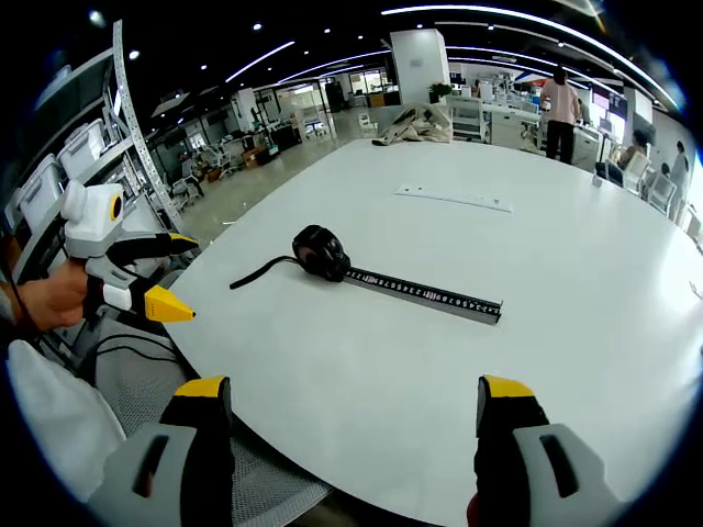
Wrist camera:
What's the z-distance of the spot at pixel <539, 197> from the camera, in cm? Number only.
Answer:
46.5
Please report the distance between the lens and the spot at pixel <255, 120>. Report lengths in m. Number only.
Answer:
4.070
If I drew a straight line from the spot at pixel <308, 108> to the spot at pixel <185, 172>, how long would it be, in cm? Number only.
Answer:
340.6
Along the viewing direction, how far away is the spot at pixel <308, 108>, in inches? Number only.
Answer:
189.0
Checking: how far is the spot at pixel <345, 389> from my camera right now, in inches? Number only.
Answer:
10.1
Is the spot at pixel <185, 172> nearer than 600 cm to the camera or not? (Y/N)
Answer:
Y
